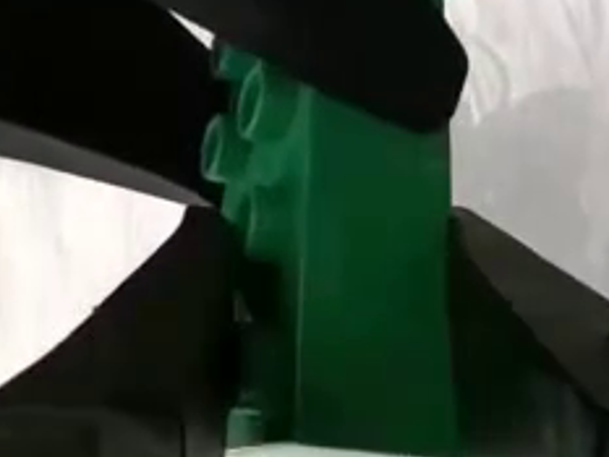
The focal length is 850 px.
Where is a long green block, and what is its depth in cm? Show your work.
Pixel: (348, 246)
Edges: (323, 94), (336, 449)
Size in the image = √((336 - 323)² + (449 - 94)²) = 355 px
True size ≈ 3.9 cm
Distance = focal length · true size / size in the image = 850 · 3.9 / 355 = 9.3 cm
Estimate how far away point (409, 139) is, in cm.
10.0
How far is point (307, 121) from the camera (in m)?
0.099
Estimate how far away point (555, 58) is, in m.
0.253
